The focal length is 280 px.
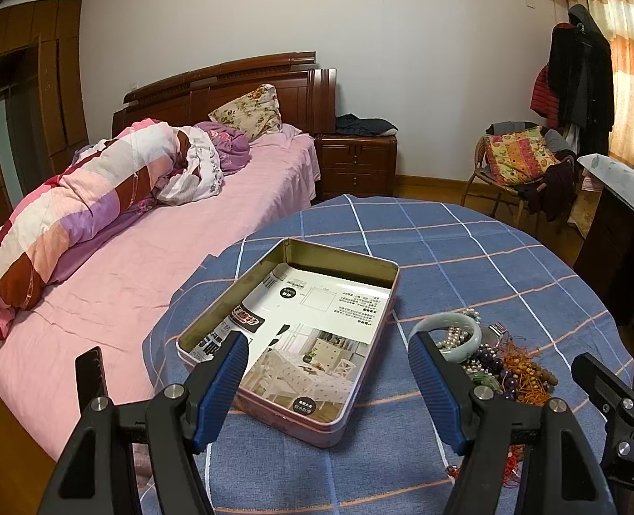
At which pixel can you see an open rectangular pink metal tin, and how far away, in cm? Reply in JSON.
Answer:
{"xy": [297, 340], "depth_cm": 26.9}

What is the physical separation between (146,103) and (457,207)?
98.95 inches

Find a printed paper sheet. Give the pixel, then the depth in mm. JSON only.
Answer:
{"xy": [320, 322], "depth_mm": 291}

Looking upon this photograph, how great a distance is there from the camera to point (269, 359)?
24.8cm

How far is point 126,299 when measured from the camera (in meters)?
0.529

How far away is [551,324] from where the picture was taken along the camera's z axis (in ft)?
0.820

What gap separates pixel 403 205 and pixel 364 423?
1.311ft

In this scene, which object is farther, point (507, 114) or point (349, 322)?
point (507, 114)

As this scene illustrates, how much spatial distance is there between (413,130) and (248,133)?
1.245m

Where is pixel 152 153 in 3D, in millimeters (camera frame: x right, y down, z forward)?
(-604, -380, 843)

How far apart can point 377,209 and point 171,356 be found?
39.7cm

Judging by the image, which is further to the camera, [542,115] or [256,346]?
[542,115]

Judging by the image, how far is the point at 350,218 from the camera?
0.461m

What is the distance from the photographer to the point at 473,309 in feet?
0.924

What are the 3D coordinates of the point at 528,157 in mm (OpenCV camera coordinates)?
(1134, -549, 1120)

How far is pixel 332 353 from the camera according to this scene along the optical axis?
25.6cm

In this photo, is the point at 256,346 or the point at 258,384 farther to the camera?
the point at 256,346

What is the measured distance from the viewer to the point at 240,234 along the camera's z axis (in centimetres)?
76.2

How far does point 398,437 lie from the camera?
0.603 ft
